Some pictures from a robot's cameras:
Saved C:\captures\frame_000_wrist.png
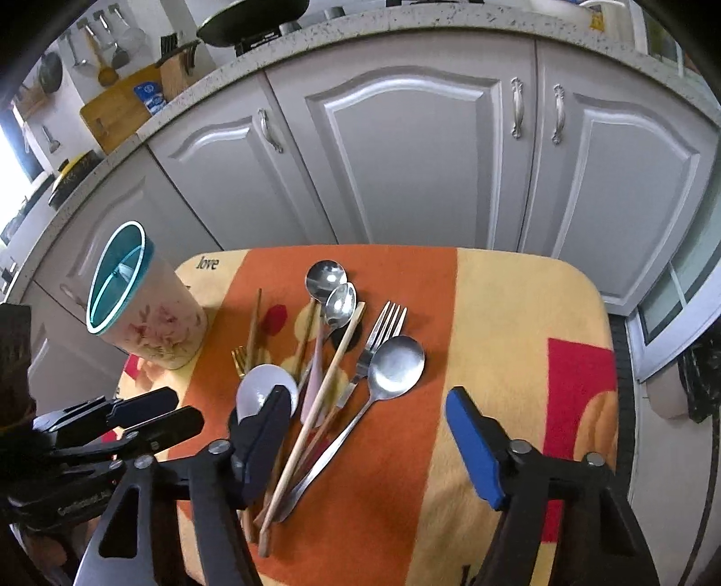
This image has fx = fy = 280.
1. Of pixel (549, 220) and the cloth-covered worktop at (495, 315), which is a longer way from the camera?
pixel (549, 220)
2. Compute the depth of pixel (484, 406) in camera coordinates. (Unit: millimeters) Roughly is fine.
182 mm
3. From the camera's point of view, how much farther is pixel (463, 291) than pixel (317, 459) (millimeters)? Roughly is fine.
46 mm
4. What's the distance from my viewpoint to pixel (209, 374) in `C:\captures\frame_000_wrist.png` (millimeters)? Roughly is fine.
258 mm
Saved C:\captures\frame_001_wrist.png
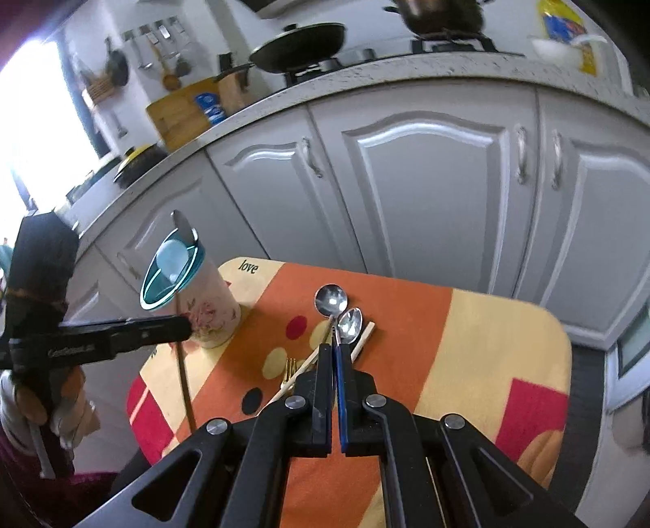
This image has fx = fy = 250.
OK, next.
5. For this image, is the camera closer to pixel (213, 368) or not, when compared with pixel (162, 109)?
yes
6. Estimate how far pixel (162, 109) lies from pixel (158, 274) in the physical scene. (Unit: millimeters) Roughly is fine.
924 mm
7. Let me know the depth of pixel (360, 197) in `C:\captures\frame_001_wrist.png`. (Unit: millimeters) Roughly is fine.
566 mm
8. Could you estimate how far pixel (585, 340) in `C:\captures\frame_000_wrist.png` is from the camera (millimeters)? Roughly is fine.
181 mm
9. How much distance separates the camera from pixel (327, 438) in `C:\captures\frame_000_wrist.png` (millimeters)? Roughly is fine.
198 mm
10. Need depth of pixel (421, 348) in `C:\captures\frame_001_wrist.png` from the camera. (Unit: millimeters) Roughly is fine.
236 mm
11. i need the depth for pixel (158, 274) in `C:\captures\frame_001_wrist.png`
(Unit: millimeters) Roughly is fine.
315 mm
